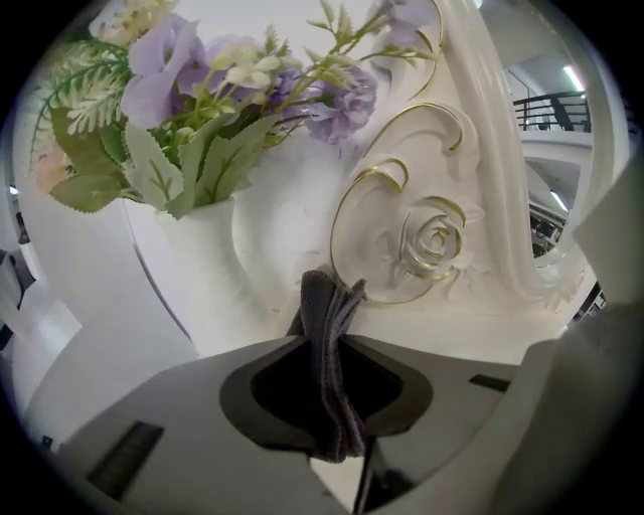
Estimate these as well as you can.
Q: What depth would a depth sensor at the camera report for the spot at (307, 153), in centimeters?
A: approx. 12.9 cm
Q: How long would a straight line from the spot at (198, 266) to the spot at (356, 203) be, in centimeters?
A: approx. 12.9 cm
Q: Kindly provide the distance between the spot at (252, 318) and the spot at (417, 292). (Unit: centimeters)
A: approx. 17.4 cm
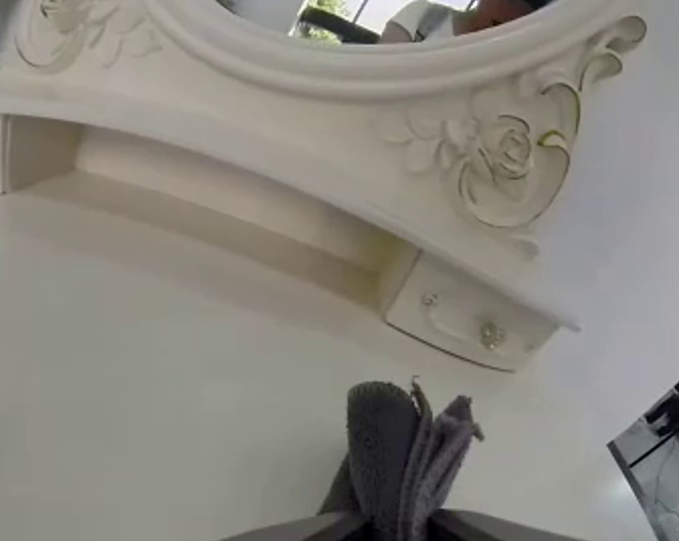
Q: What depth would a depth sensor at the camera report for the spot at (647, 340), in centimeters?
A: approx. 41.9 cm
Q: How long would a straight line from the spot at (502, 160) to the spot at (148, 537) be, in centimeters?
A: approx. 37.6 cm
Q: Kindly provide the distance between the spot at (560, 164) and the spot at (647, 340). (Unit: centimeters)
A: approx. 46.1 cm
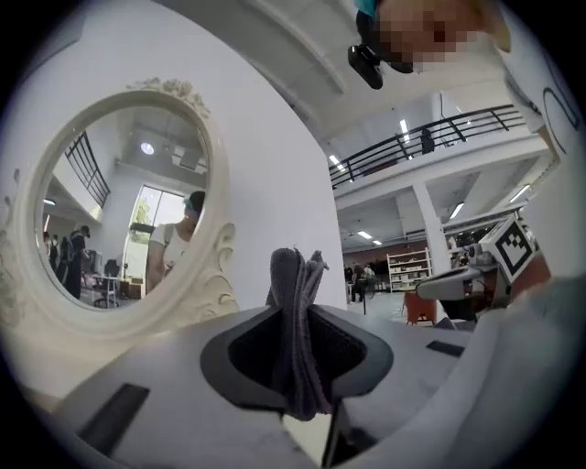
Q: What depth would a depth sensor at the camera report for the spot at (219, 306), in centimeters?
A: approx. 27.9 cm
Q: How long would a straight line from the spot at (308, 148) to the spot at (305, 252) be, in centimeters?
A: approx. 74.7 cm
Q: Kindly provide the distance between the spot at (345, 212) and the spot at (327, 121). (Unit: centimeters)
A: approx. 314.7 cm
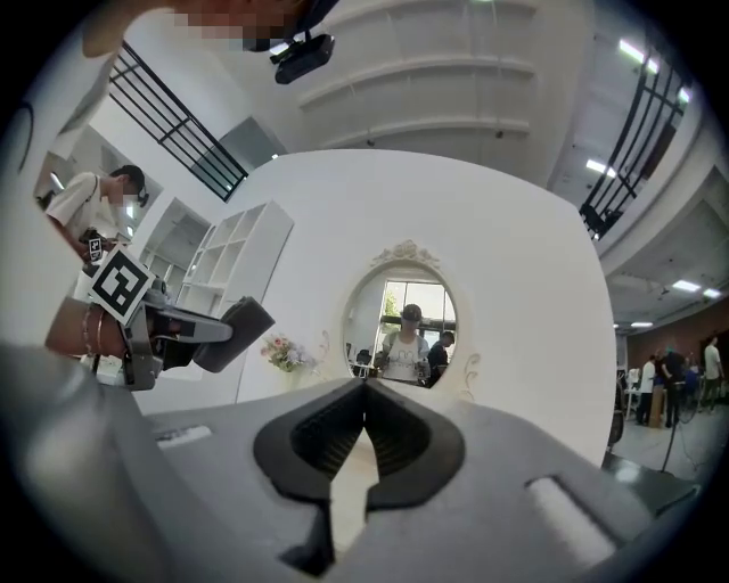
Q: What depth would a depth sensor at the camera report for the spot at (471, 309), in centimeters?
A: approx. 61.0 cm
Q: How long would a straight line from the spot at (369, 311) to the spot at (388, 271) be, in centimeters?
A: approx. 21.0 cm
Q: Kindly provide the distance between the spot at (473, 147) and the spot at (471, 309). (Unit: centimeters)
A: approx. 484.3 cm
